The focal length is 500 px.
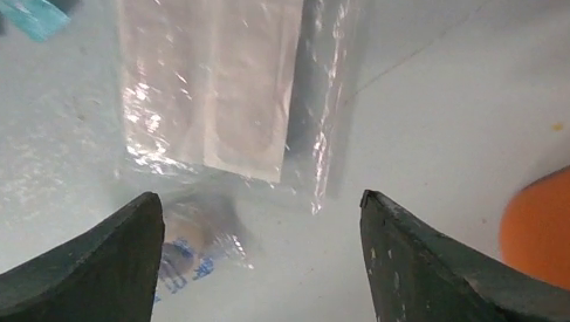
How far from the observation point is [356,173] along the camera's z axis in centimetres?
20.6

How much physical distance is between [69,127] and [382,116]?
0.427 feet

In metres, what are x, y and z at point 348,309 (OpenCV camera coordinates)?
(0.031, 0.074, 0.257)

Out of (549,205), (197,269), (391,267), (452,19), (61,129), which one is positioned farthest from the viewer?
(197,269)

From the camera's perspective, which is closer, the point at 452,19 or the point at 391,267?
the point at 391,267

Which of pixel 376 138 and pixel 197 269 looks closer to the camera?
pixel 376 138

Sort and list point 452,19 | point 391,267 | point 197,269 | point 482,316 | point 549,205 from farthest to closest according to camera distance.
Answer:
1. point 197,269
2. point 549,205
3. point 452,19
4. point 391,267
5. point 482,316

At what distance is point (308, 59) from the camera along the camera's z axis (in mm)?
179

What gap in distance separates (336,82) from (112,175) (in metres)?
0.110

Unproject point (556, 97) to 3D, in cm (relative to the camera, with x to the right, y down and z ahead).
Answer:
(9.3, -2.2, 17.6)

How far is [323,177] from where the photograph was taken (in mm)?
209

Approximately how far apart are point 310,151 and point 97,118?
9.0 centimetres

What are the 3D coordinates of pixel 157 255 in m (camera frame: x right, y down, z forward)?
(-0.035, 0.026, 0.138)

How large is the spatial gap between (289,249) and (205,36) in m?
0.110

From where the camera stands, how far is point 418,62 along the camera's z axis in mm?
175

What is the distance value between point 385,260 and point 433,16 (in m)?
0.086

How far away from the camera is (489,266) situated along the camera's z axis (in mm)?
92

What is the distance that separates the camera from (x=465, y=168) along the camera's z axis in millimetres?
198

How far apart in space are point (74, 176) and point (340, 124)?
4.90 inches

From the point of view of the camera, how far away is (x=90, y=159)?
22.0 cm

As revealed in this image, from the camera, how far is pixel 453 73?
17.5 cm

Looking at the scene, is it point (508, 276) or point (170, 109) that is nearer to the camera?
point (508, 276)

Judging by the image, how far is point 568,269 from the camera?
164 millimetres
